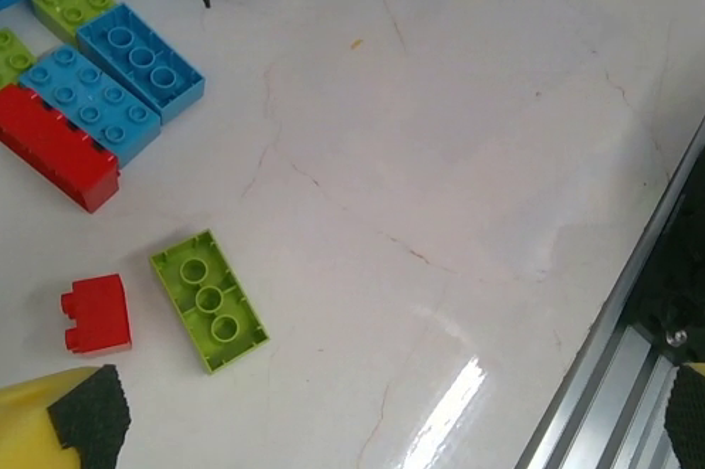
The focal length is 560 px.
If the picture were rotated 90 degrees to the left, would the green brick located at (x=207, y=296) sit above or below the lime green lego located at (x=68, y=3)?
above
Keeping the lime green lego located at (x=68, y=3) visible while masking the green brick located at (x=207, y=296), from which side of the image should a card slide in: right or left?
right
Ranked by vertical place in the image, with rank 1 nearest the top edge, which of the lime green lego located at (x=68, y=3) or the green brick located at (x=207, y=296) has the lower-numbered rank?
the lime green lego
